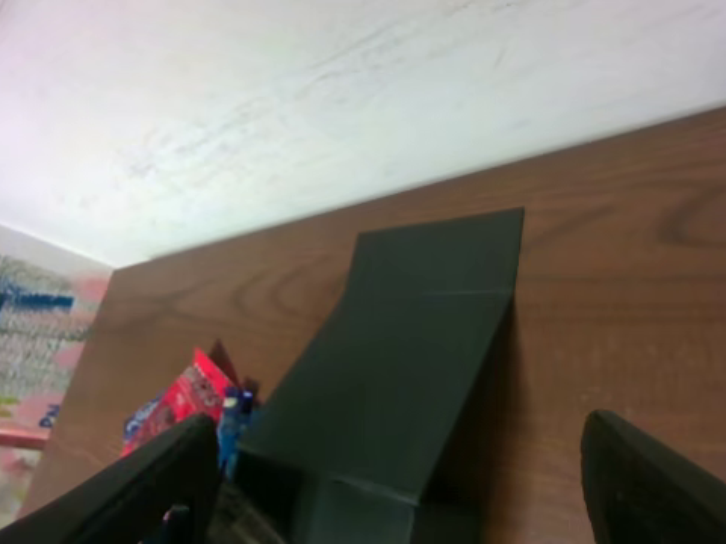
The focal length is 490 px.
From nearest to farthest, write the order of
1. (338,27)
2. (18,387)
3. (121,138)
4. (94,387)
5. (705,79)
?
(705,79), (338,27), (121,138), (94,387), (18,387)

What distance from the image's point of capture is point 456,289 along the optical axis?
1.410ft

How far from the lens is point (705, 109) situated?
344 millimetres

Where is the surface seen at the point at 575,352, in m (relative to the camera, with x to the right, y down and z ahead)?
(0.151, 0.057, 0.339)

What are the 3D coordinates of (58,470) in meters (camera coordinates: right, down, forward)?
(-0.519, 0.340, 0.866)

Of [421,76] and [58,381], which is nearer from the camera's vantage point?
[421,76]

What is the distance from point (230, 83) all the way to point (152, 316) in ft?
1.62

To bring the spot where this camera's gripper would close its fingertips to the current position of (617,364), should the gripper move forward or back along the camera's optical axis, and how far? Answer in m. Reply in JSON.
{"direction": "forward", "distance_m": 0.222}

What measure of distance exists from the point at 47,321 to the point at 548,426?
121.7 cm

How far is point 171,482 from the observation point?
0.254ft

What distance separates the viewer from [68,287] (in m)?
1.22

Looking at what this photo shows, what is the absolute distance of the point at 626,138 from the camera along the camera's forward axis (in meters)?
0.37

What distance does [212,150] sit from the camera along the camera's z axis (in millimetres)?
615

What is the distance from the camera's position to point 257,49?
43.8 cm

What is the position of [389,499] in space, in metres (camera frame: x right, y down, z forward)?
(0.017, 0.143, 0.308)

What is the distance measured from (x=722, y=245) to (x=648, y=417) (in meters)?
0.12

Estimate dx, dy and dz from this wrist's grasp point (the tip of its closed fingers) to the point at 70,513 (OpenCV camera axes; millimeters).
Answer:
(-41, -5, -34)

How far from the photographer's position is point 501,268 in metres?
0.41

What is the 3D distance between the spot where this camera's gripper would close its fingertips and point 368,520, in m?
0.34

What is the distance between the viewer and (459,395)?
0.34 meters

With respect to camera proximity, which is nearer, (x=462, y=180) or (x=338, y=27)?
(x=338, y=27)

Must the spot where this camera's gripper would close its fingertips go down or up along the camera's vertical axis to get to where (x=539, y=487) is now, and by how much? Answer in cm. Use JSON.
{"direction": "down", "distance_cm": 11.0}

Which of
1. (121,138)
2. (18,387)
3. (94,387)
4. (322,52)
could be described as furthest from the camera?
(18,387)

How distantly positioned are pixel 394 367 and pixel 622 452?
1.068ft

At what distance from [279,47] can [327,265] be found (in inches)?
9.41

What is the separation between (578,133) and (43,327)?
1.23 metres

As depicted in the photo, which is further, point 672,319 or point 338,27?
point 338,27
